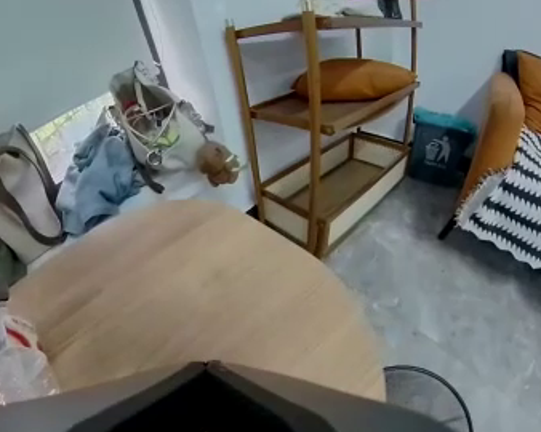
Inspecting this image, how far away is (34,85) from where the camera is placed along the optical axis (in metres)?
0.40

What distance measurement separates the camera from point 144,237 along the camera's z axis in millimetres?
320

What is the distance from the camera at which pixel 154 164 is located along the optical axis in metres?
0.45

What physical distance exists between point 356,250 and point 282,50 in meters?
0.71

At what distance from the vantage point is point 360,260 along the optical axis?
830mm

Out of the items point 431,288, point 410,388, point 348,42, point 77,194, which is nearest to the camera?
point 410,388

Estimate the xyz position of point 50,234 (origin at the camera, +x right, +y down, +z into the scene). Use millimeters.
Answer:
(-500, 29, 409)

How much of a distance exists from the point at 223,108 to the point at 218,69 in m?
0.10

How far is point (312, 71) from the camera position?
45.8 centimetres

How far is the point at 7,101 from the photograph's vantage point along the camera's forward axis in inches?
13.88

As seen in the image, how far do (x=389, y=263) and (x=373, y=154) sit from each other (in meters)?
0.57

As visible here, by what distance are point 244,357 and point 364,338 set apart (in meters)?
0.11

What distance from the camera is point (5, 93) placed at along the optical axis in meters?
0.34

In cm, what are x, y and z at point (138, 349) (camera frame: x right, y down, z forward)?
(-12.7, 13.3, 19.3)

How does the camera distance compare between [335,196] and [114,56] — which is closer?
[114,56]

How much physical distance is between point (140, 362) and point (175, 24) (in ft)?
2.47

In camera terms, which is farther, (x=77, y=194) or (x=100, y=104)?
(x=100, y=104)

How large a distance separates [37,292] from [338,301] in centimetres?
42.0

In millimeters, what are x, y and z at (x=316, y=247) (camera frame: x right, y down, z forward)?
(146, 96, 776)

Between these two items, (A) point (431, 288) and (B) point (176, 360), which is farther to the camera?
(A) point (431, 288)

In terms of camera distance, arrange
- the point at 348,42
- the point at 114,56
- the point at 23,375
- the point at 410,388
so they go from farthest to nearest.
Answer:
the point at 348,42
the point at 114,56
the point at 410,388
the point at 23,375

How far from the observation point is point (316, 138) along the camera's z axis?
0.55m

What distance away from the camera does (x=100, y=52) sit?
49.8 cm
